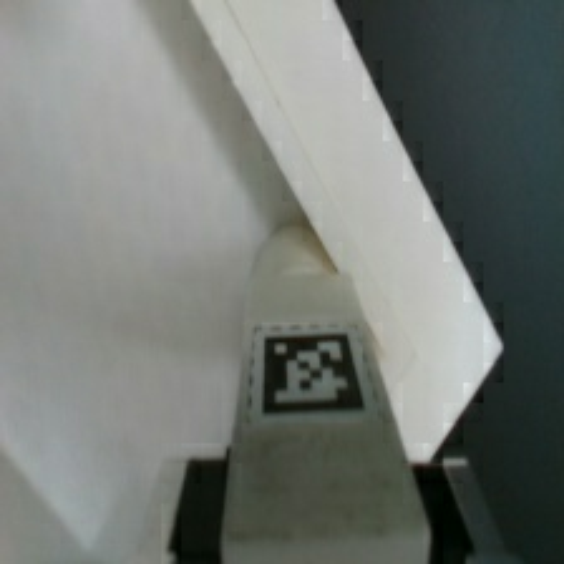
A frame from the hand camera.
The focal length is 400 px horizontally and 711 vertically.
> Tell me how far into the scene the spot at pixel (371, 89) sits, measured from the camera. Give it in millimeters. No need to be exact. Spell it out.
One hundred ten millimetres
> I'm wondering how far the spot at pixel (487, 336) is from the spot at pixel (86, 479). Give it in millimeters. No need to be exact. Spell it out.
One hundred fifty-one millimetres
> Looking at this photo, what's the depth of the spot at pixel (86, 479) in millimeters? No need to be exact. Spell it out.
One hundred fifty-nine millimetres
